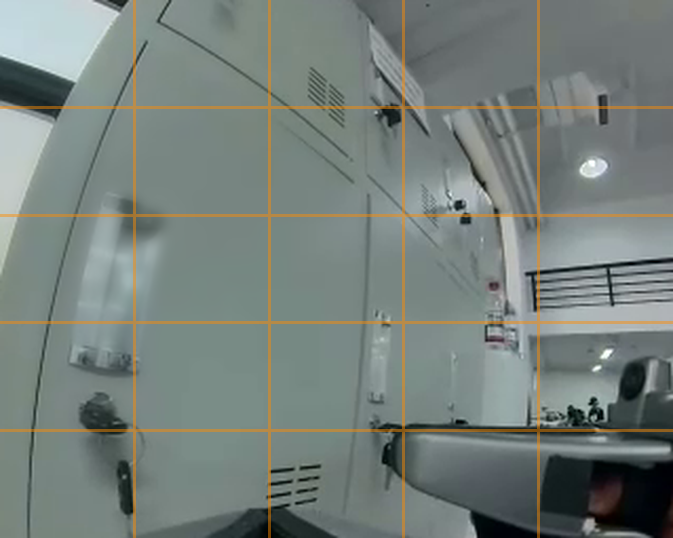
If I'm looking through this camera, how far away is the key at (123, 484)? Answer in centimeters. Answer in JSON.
{"result_cm": 11.9}

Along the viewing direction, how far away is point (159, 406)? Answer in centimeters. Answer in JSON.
{"result_cm": 16.0}

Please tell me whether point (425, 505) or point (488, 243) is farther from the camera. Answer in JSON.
{"result": "point (488, 243)"}

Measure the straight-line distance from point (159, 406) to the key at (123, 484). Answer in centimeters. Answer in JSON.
{"result_cm": 5.2}

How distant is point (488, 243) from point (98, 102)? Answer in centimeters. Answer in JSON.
{"result_cm": 107.2}

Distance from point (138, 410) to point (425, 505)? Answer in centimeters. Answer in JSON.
{"result_cm": 50.1}

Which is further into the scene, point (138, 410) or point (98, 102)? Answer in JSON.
{"result": "point (98, 102)"}

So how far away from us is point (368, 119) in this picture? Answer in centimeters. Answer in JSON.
{"result_cm": 48.1}

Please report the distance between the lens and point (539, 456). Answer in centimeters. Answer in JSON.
{"result_cm": 8.4}

